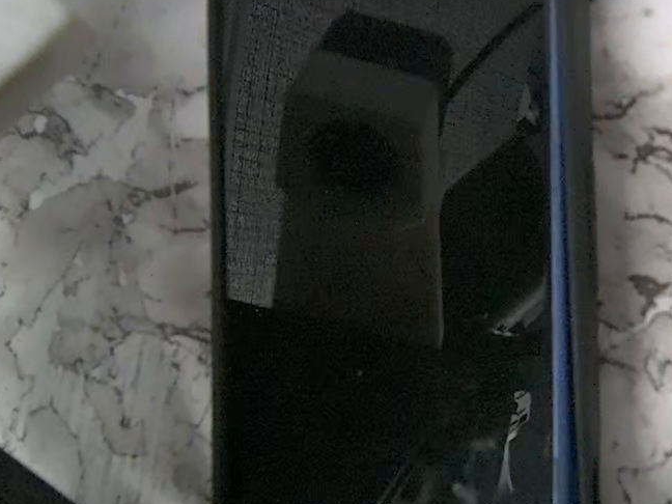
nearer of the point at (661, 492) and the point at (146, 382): point at (661, 492)
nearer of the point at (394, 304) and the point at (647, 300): point at (647, 300)
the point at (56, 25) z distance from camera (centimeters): 10
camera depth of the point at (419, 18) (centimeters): 11
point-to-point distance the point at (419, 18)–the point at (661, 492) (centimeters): 8
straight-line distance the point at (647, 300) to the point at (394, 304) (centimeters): 4
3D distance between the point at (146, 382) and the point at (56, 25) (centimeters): 9
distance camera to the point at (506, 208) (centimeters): 10
